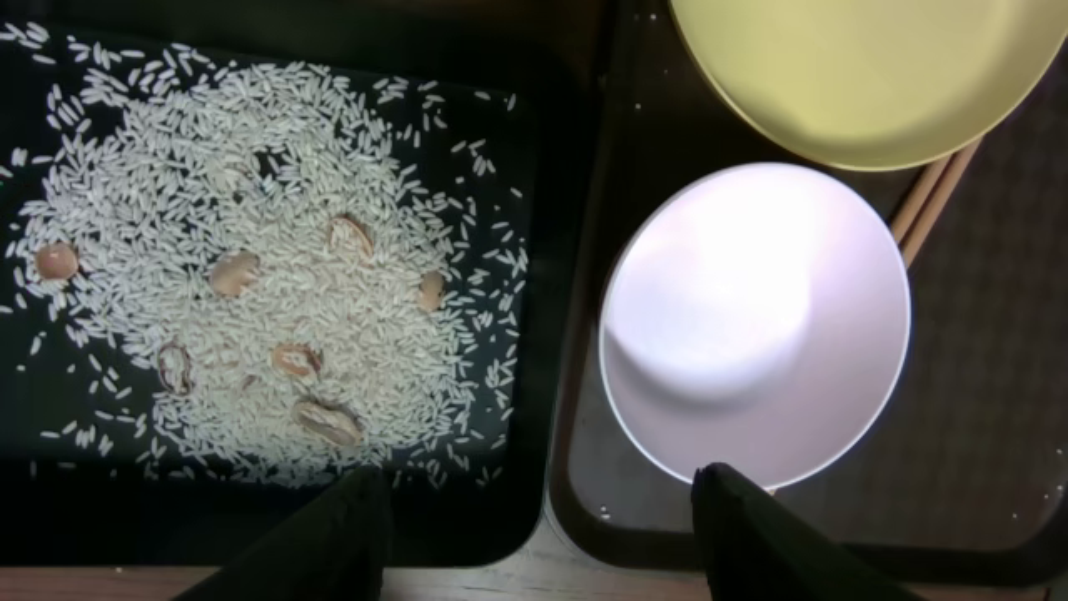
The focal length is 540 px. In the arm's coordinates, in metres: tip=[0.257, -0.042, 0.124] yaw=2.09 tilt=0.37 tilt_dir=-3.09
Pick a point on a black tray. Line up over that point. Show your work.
Black tray: at (87, 518)
Going straight down, the gripper lands at: (481, 342)
Gap right in the image ≈ -0.143 m
Gap up in the image ≈ -0.058 m
Image right, in the arm's axes = (cos(yaw), sin(yaw)) = (cos(2.09), sin(2.09)) = (-0.496, 0.868)
Image up, in the arm's axes = (-sin(yaw), cos(yaw)) = (-0.868, -0.496)
Move = gap right * image right + gap up * image up = -0.143 * (-0.496, 0.868) + (-0.058) * (-0.868, -0.496) = (0.121, -0.095) m
New position = tip + move = (0.257, -0.042) + (0.121, -0.095) = (0.378, -0.137) m
Distance to move = sqrt(0.121^2 + (-0.095)^2) = 0.154 m
Already lined up (within 0.02 m)? 0.154 >= 0.02, so no
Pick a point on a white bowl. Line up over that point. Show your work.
White bowl: at (755, 331)
Going straight down, the gripper lands at: (481, 342)
Gap right in the image ≈ 0.121 m
Gap up in the image ≈ 0.004 m
Image right, in the arm's axes = (cos(yaw), sin(yaw)) = (cos(2.09), sin(2.09)) = (-0.496, 0.868)
Image up, in the arm's axes = (-sin(yaw), cos(yaw)) = (-0.868, -0.496)
Move = gap right * image right + gap up * image up = 0.121 * (-0.496, 0.868) + 0.004 * (-0.868, -0.496) = (-0.063, 0.103) m
New position = tip + move = (0.257, -0.042) + (-0.063, 0.103) = (0.194, 0.061) m
Distance to move = sqrt((-0.063)^2 + 0.103^2) = 0.121 m
Already lined up (within 0.02 m)? 0.121 >= 0.02, so no
